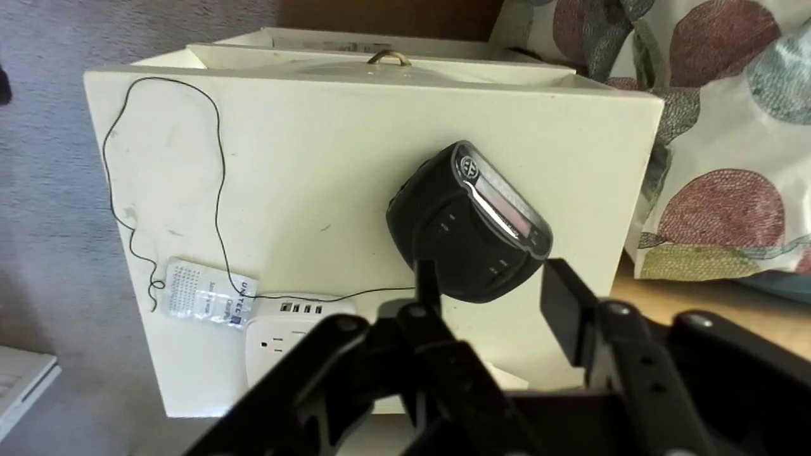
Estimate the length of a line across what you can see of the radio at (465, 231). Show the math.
True span ~ 13.2 cm
Edge pixels: (412, 175), (517, 285)
Apparent span = sqrt((517 - 412)**2 + (285 - 175)**2) = 152 px
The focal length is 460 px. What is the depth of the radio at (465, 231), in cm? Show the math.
Distance from the camera = focal length * true span / apparent span = 460 * 13.2 / 152 = 39.9 cm
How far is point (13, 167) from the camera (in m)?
1.05
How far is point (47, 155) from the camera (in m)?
1.05
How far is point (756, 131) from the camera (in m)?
0.46
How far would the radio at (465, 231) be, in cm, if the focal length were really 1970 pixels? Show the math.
Distance from the camera = focal length * true span / apparent span = 1970 * 13.2 / 152 = 171.1 cm
